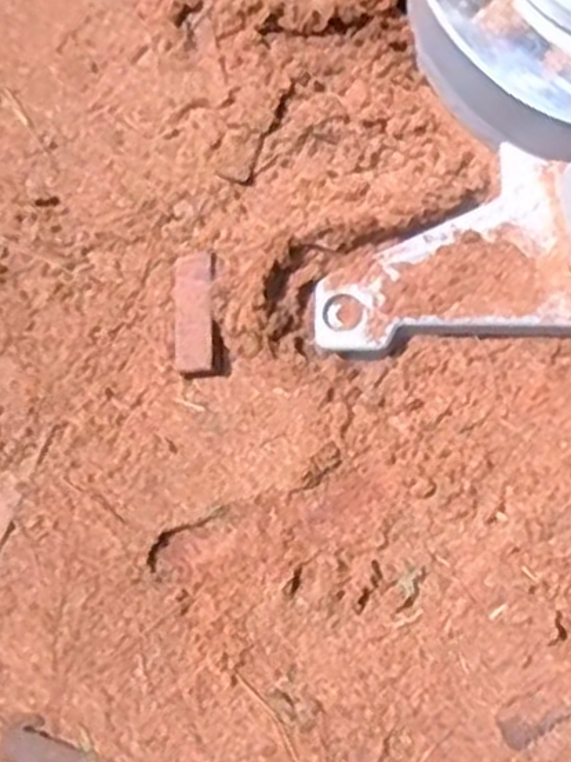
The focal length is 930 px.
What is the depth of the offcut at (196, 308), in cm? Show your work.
Opposite edges: (193, 253), (194, 378)
True size: about 6.9 cm
Apparent size = sqrt((194 - 193)^2 + (378 - 253)^2) = 125 px
Depth = focal length * true size / apparent size = 930 * 6.9 / 125 = 51.3 cm
